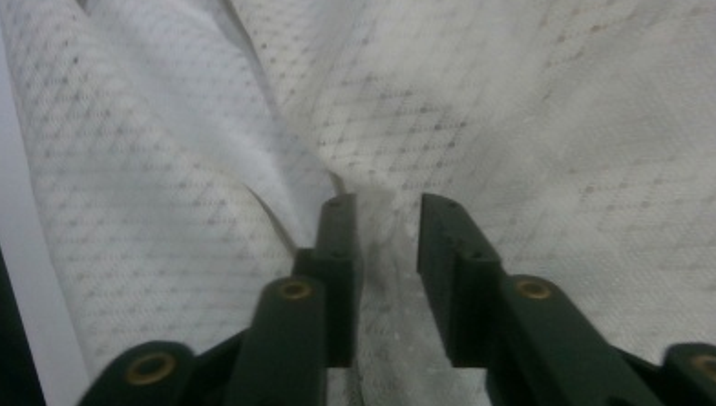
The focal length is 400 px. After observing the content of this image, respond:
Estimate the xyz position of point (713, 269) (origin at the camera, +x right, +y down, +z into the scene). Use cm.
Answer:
(9.2, 1.7, 10.4)

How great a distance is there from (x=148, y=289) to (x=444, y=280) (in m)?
0.078

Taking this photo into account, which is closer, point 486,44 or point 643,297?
point 643,297

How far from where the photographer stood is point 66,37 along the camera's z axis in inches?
4.56

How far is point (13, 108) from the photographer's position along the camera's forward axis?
5.72 inches

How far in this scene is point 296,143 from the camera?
143 millimetres

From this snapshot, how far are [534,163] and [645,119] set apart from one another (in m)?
0.031

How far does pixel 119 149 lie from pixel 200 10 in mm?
86

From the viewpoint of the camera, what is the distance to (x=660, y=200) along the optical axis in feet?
0.358

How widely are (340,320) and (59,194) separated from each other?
0.299ft

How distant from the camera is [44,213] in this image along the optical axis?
110 millimetres

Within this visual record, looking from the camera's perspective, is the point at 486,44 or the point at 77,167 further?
the point at 486,44

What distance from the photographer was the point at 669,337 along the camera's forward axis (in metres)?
0.108

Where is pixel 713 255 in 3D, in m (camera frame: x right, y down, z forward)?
(0.092, 0.014, 0.104)

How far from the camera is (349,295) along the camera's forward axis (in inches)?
2.98

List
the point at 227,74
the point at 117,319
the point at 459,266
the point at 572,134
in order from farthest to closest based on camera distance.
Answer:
the point at 227,74
the point at 572,134
the point at 117,319
the point at 459,266

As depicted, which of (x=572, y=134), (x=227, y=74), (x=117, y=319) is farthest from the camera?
(x=227, y=74)

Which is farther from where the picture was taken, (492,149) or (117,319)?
(492,149)

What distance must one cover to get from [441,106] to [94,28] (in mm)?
116

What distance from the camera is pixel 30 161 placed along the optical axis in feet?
0.375

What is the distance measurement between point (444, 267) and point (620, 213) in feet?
0.214

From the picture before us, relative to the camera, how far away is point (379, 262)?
0.123 m

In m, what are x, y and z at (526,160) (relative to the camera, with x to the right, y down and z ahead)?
(0.054, -0.014, 0.128)
